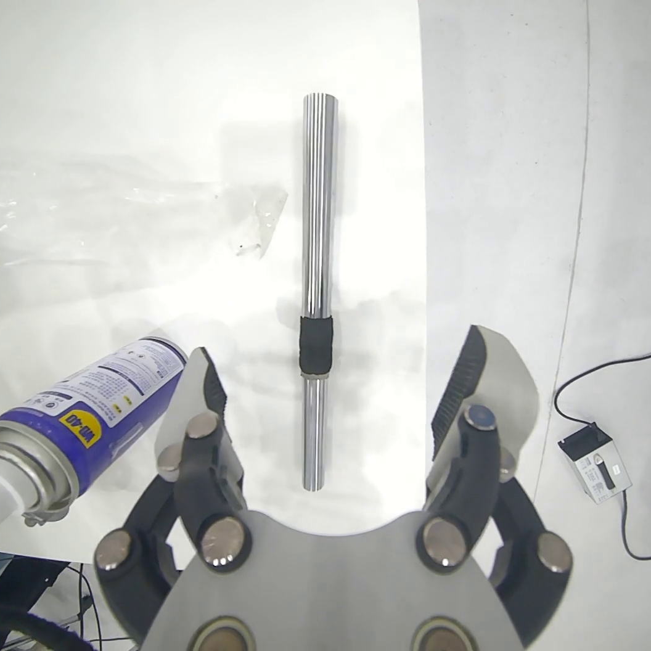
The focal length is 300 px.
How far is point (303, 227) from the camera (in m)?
0.16
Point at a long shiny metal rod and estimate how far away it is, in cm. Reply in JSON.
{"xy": [319, 105], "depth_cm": 13.3}
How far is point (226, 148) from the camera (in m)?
0.15
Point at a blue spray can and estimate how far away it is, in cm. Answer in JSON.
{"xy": [50, 446], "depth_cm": 10.6}
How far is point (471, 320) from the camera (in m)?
0.78
